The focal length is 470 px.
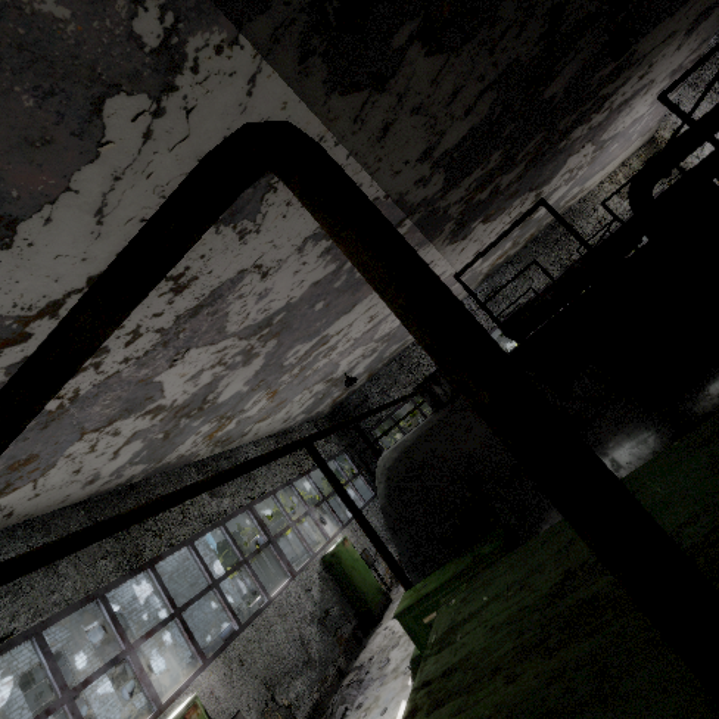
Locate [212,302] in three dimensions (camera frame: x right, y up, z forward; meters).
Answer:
(-2.15, 0.86, 6.80)

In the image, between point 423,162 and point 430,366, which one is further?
point 430,366

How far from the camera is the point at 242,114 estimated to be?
4.22 metres

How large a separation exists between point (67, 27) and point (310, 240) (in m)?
4.51

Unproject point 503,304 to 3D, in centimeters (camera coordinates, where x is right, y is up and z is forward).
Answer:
(621, 250, 2046)

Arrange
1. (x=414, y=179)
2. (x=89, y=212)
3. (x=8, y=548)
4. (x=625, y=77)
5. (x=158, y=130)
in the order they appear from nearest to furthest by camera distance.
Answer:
(x=158, y=130)
(x=89, y=212)
(x=414, y=179)
(x=8, y=548)
(x=625, y=77)

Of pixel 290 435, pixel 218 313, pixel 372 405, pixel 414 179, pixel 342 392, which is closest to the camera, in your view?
pixel 218 313

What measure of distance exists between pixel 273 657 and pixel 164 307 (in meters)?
9.43

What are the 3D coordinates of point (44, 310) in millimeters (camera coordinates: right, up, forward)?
(-3208, 523, 4713)

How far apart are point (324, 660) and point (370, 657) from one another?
1203mm

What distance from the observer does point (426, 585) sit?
487cm

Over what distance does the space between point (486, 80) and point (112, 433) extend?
27.5 feet

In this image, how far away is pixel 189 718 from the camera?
8.73 metres

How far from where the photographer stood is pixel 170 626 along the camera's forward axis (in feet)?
119

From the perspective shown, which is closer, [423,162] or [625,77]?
[423,162]

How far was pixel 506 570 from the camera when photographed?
2119mm

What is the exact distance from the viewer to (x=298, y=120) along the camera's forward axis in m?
4.76

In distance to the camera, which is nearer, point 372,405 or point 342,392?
point 342,392

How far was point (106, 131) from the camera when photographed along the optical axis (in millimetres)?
3513

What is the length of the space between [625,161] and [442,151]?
1532cm

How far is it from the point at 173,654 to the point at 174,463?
30.4m

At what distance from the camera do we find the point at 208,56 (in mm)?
3524

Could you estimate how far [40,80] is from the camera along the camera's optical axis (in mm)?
2915
